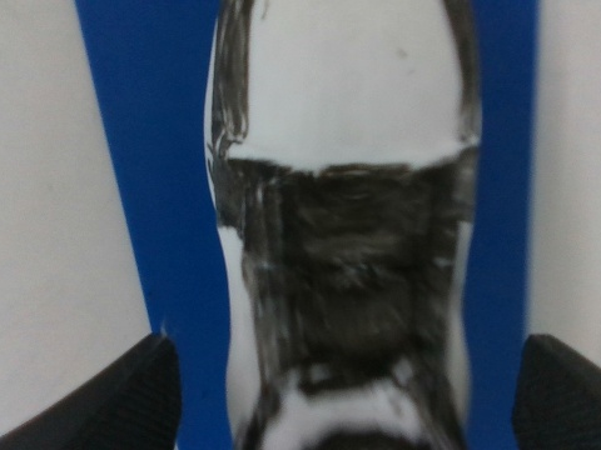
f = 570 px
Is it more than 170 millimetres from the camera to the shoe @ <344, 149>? Nope
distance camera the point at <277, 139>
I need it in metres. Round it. Approximately 0.10 metres.
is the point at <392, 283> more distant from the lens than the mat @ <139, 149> Nope
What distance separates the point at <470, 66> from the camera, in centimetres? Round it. About 11 centimetres.
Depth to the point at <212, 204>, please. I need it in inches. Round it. Maybe 6 inches.
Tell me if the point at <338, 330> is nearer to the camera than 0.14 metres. Yep
